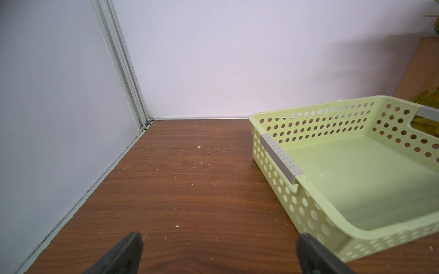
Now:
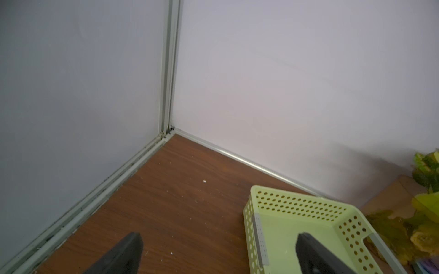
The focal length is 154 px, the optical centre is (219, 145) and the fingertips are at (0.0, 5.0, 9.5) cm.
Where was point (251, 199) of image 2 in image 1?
[254, 126]
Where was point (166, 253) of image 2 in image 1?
[170, 228]
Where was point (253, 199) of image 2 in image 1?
[256, 125]
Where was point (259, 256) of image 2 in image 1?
[285, 170]
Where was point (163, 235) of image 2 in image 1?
[162, 211]
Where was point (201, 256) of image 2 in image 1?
[217, 215]
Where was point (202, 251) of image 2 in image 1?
[217, 210]
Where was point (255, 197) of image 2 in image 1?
[258, 124]
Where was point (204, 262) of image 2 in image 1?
[223, 220]
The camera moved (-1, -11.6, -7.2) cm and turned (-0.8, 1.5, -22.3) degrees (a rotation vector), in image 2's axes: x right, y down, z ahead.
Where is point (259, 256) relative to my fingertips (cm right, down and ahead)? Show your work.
In image 1: (285, 170)
Lens distortion: small, but non-square pixels can throw off triangulation
Estimated depth: about 26.1 cm
Right of the camera: about 6.8 cm
Down from the camera: about 17.5 cm
From the fingertips = (right, down, depth) - fingertips = (6.8, 17.5, 26.1) - (0.0, 5.0, 9.5) = (6.8, 12.5, 16.6) cm
If I closed now, would that point be between the fingertips? no
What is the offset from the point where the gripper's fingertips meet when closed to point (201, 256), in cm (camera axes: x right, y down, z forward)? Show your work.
In image 1: (217, 215)
Lens distortion: small, but non-square pixels can throw off triangulation
Estimated depth: about 29.4 cm
Right of the camera: about -3.5 cm
Down from the camera: about 19.7 cm
From the fingertips = (right, down, depth) - fingertips = (-3.5, 19.7, 29.4) - (0.0, 5.0, 9.5) = (-3.5, 14.7, 19.9) cm
If I closed now, would that point be between the fingertips? no
